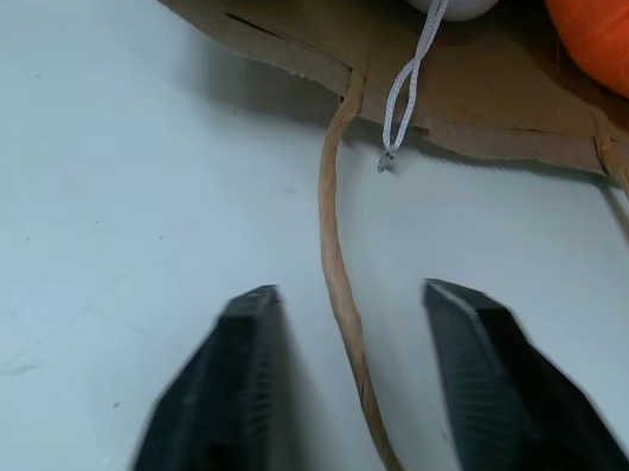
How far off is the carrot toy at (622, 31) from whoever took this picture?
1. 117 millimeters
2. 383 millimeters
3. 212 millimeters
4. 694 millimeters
1
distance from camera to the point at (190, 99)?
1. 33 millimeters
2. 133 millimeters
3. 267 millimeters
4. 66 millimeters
2
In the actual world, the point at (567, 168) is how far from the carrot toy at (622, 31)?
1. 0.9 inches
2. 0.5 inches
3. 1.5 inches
3
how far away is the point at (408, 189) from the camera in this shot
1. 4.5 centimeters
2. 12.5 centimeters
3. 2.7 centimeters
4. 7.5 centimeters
2
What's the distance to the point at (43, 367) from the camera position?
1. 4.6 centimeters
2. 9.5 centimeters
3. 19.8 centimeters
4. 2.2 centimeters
2
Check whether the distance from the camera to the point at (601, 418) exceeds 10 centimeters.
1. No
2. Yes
1
